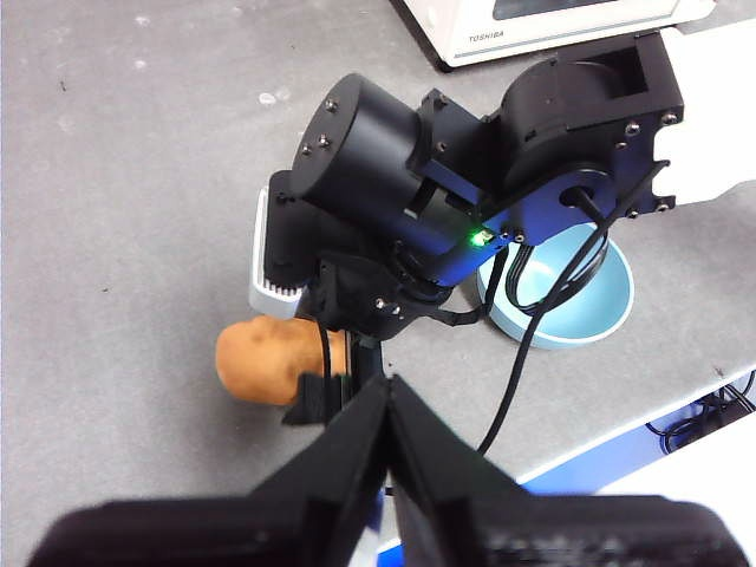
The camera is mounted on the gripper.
Distance between end-effector fingertips and the bowl at pixel x=592, y=308, in cm?

approximately 34.1 centimeters

left/right distance from the fingertips to the potato at pixel x=262, y=360
In cm, please.

left by 8.2 centimeters

